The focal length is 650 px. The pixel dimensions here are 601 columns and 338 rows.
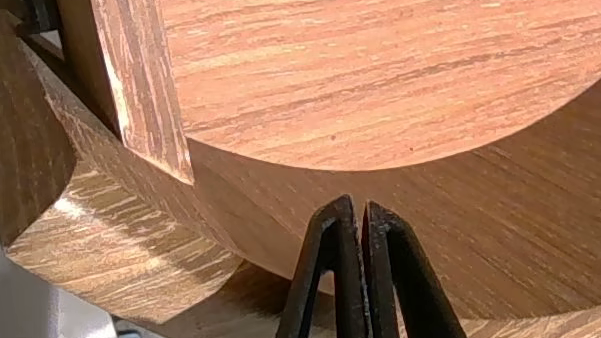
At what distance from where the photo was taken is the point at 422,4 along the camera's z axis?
0.769 feet

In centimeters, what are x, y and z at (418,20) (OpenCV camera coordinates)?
(4.1, -5.2, 23.5)

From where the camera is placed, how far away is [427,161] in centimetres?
24.6

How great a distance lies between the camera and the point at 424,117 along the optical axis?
24.4 centimetres

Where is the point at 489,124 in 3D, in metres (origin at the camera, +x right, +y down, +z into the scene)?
(0.074, -0.017, 0.261)

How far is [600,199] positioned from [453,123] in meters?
0.060

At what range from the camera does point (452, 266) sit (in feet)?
0.571

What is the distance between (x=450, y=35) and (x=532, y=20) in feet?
0.130

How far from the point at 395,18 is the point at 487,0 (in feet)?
0.133

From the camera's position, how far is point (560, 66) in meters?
0.271

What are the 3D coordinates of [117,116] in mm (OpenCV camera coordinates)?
(-36, -10, 131)

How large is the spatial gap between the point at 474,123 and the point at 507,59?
0.091ft

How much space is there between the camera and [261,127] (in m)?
0.205

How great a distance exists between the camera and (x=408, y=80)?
0.238 meters

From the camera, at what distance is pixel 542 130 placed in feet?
0.874

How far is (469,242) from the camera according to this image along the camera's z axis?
190 millimetres

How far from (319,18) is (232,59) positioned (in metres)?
0.035
